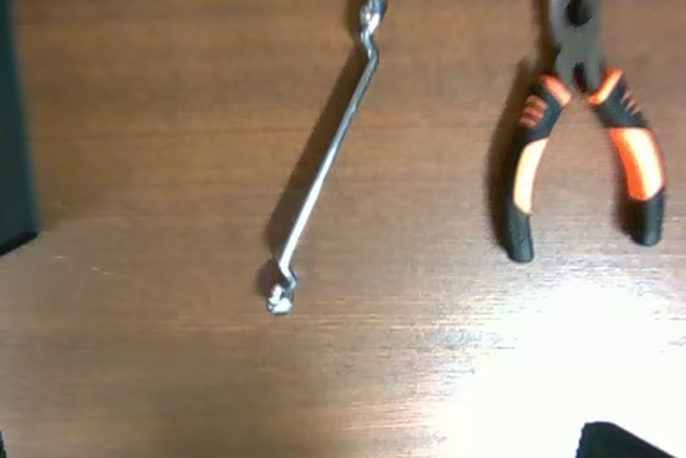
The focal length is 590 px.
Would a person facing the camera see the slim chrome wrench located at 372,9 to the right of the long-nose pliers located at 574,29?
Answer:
yes
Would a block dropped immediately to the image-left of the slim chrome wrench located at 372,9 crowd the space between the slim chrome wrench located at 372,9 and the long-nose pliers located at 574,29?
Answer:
no
